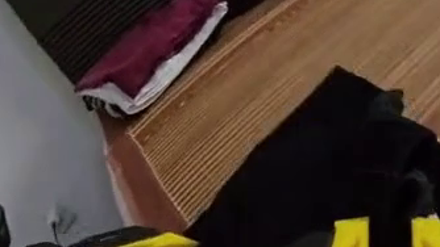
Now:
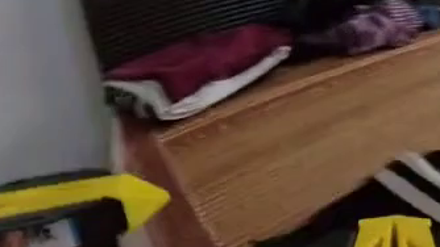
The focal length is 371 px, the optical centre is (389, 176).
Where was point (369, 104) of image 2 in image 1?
[309, 38]
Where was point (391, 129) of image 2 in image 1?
[330, 61]
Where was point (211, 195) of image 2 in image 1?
[179, 177]
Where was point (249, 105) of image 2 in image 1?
[202, 73]
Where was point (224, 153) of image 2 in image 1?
[185, 131]
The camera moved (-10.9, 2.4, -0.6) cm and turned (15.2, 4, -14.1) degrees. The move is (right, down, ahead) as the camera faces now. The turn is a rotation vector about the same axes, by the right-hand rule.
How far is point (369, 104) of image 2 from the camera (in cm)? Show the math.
Match in image 1: (309, 38)
Lens distortion: too large to triangulate
Estimated depth ≈ 67.4 cm
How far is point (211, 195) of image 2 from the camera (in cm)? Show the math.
Match in image 1: (179, 177)
Lens distortion: too large to triangulate
Estimated depth ≈ 47.9 cm
